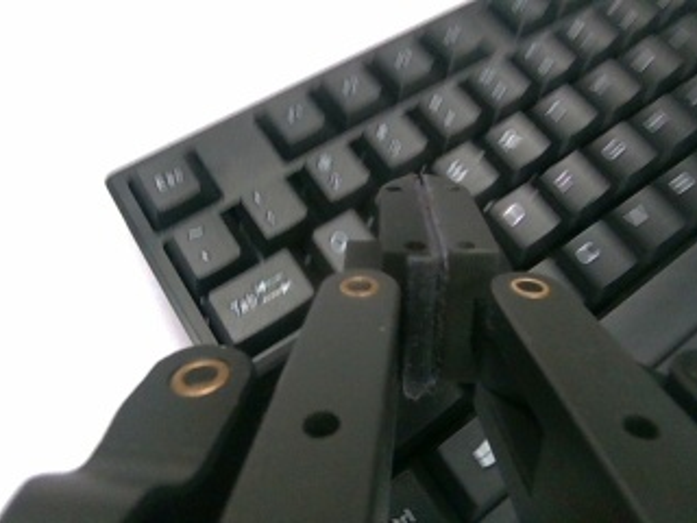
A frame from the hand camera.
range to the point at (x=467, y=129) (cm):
13
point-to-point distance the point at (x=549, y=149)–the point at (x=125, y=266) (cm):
12
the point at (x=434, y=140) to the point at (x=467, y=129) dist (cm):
1
